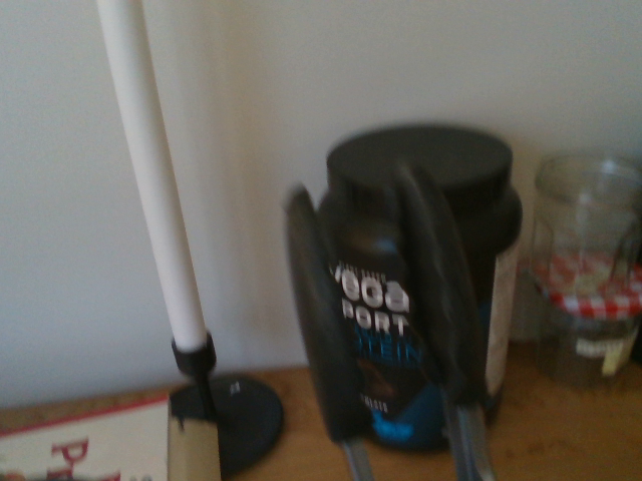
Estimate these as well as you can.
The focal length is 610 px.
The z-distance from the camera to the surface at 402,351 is 400 mm.
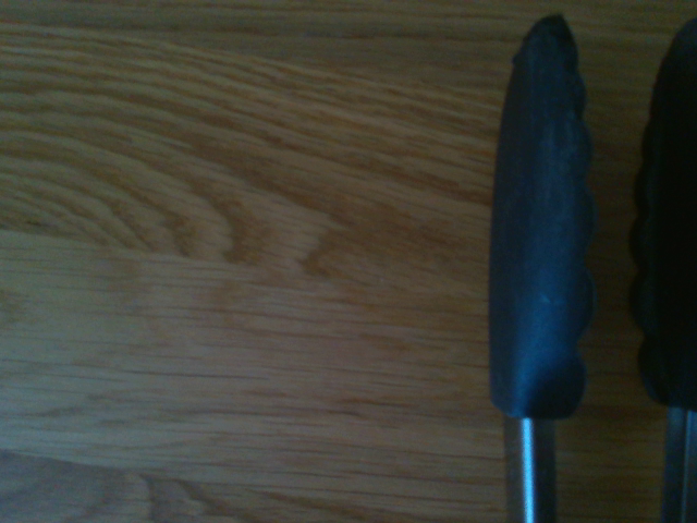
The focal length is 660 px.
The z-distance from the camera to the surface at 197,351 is 153 mm.
